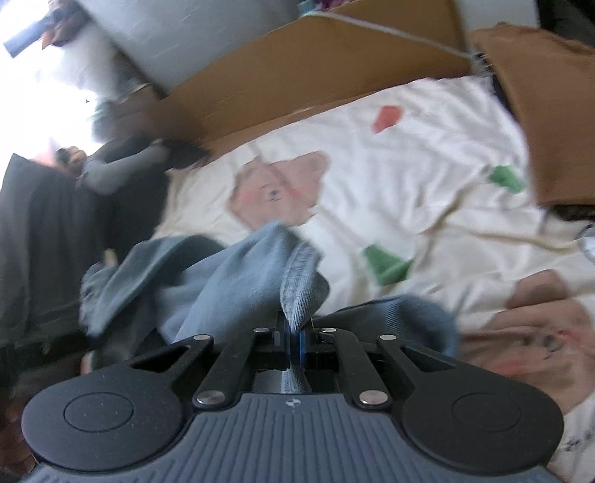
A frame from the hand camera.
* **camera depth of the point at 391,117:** 16.8 in
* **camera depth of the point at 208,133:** 30.5 in
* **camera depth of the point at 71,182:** 24.5 in
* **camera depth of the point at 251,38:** 19.8 in
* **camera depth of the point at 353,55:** 17.7 in
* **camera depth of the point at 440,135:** 14.0 in
